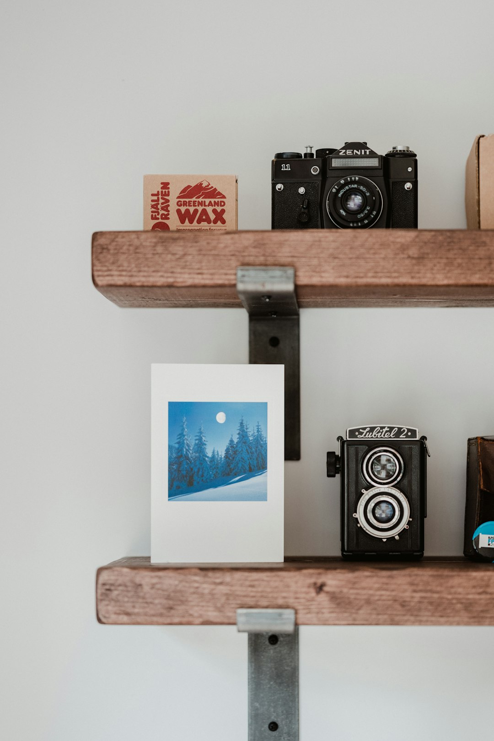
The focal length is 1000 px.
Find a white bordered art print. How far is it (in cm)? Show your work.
Location: (216, 463)
Edge pixels: (216, 562), (217, 365)
Apparent span = √((217 − 216)² + (562 − 365)²) = 197 px
Actual span ≈ 18.7 cm
Distance = focal length × actual span ÷ apparent span = 1000 × 18.7 ÷ 197 = 94.9 cm
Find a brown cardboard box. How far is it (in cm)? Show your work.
Location: (190, 202)
Edge pixels: (143, 202), (236, 203)
Apparent span = √((236 − 143)² + (203 − 202)²) = 93 px
Actual span ≈ 8.8 cm
Distance = focal length × actual span ÷ apparent span = 1000 × 8.8 ÷ 93 = 94.6 cm
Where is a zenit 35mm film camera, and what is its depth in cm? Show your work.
Location: (345, 189)
Edge pixels: (271, 190), (416, 186)
Apparent span = √((416 − 271)² + (190 − 186)²) = 145 px
Actual span ≈ 13.8 cm
Distance = focal length × actual span ÷ apparent span = 1000 × 13.8 ÷ 145 = 95.2 cm
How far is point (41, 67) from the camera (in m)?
1.08
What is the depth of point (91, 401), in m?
1.06
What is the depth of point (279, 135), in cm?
106.9
